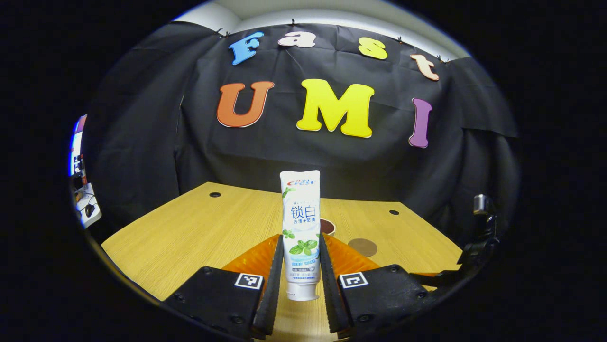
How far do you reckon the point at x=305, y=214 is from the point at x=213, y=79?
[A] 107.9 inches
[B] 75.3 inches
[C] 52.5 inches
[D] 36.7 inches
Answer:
D
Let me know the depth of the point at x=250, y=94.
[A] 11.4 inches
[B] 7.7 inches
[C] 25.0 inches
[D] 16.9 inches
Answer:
C
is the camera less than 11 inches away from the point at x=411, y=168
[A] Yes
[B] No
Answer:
B
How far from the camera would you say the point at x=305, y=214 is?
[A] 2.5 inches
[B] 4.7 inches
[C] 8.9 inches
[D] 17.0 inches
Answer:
B
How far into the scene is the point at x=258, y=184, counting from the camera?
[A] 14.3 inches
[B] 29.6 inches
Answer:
B
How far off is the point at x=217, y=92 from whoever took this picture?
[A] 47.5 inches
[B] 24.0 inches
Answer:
B
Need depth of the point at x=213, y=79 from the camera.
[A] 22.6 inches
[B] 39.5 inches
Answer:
A
